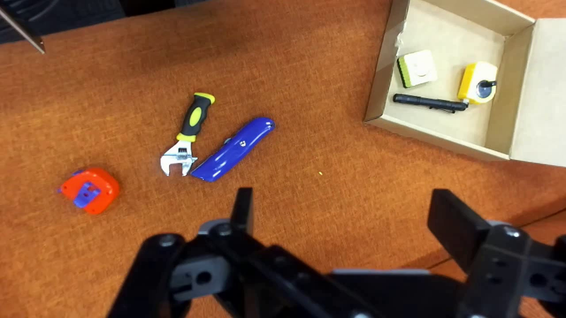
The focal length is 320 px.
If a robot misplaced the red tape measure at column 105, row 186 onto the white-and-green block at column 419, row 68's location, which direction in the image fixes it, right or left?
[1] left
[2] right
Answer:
[1]
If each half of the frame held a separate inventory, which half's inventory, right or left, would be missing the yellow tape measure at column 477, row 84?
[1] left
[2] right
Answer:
[1]
